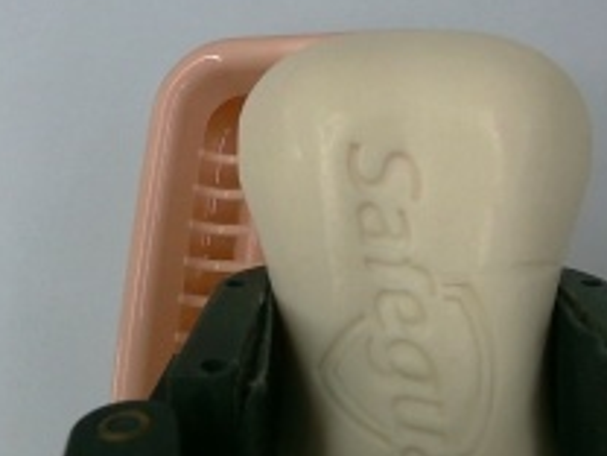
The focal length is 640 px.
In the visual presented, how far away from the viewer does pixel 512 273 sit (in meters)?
0.077

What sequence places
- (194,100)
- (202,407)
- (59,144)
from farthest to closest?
(59,144) > (194,100) > (202,407)

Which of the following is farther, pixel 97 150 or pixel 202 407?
pixel 97 150

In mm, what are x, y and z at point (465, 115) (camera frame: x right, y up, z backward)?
(20, 14, -77)

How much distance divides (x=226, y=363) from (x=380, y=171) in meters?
0.030

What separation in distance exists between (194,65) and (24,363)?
0.109 meters

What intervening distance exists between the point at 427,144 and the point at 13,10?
21.5 centimetres

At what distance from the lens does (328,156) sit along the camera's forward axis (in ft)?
0.258

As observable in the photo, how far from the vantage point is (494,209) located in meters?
0.076

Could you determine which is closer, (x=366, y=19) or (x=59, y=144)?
(x=366, y=19)

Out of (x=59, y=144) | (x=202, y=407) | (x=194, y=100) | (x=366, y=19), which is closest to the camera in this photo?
(x=202, y=407)

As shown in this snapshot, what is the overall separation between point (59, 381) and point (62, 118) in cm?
8.8

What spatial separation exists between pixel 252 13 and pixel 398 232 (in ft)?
0.500

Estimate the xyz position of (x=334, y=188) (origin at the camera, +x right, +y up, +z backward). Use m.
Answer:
(0.004, 0.005, -0.079)

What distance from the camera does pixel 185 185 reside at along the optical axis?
0.171 meters

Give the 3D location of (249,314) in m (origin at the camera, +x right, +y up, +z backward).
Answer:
(-0.007, -0.011, -0.084)

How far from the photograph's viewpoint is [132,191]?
0.208m

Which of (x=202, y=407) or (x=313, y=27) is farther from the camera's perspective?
(x=313, y=27)

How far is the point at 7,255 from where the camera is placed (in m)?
0.216

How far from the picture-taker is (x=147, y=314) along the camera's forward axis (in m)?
0.159

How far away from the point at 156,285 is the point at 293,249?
3.43 inches

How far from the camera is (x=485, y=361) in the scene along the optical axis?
7.7 cm

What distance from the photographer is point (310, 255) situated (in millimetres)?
81
